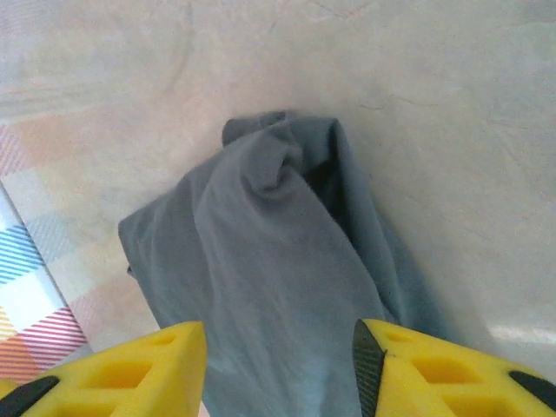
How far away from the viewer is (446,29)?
4.85 inches

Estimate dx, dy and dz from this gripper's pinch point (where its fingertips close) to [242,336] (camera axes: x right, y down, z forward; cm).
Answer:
(-2.0, 4.0, 10.9)

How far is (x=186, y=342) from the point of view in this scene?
0.077 m

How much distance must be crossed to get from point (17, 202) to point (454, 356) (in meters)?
0.653

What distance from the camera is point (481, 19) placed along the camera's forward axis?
0.116 meters

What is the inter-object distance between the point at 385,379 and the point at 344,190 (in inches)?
3.78

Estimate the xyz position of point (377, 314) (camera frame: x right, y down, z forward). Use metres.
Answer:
(0.042, 0.043, 0.139)

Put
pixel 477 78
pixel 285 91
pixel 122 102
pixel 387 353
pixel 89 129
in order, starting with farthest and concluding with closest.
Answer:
pixel 89 129, pixel 122 102, pixel 285 91, pixel 477 78, pixel 387 353

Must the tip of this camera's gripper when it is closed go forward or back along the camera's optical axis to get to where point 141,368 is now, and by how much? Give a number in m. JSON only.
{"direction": "back", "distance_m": 0.023}

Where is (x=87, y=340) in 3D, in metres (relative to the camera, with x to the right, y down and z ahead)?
(-0.373, 0.262, 0.675)

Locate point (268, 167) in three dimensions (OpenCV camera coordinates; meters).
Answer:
(-0.002, -0.017, 0.138)

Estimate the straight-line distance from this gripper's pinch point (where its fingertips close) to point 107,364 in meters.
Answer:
0.043

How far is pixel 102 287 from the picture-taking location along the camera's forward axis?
455 millimetres

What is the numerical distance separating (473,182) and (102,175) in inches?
12.32

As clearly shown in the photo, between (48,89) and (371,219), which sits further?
(48,89)

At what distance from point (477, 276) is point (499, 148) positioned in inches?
2.31

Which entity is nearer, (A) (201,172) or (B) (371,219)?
(B) (371,219)

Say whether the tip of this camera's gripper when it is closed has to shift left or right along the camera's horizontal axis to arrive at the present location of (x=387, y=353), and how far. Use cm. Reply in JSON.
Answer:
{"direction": "right", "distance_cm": 2.2}

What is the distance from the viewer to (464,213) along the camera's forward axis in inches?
5.69

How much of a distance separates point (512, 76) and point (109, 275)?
1.442 feet

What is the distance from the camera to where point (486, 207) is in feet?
0.455

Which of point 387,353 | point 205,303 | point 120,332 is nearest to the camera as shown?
point 387,353

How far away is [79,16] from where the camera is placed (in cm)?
25.1

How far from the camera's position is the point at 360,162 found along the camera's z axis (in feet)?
0.540

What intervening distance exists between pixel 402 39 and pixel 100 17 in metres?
0.213

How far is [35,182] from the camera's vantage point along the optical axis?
0.455 metres
